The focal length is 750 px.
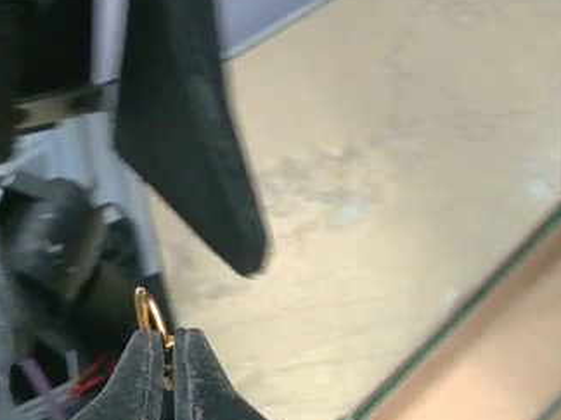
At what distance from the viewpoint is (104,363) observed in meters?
0.53

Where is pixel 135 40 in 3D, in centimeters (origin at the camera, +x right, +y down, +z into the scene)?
(-4.1, -4.7, 21.0)

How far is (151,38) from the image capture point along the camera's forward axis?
0.668 feet

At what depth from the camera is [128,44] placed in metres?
0.21

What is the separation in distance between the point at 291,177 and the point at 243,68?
0.505ft

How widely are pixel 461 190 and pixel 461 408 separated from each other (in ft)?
0.57

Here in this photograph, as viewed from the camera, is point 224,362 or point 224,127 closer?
point 224,127

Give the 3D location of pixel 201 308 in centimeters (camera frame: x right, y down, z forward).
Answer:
(-5.9, 7.2, 54.5)

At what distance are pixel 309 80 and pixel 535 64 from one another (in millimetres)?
177

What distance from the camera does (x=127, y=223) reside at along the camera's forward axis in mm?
613

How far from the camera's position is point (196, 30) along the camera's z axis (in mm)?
198

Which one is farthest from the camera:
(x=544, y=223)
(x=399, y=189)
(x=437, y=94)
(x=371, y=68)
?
(x=371, y=68)

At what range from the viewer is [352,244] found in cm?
52.6

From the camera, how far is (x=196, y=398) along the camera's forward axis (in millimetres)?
100

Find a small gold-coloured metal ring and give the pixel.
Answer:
(151, 318)

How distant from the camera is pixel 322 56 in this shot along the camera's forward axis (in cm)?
65.5

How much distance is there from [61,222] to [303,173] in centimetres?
20.0

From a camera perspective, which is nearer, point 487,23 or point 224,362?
point 224,362
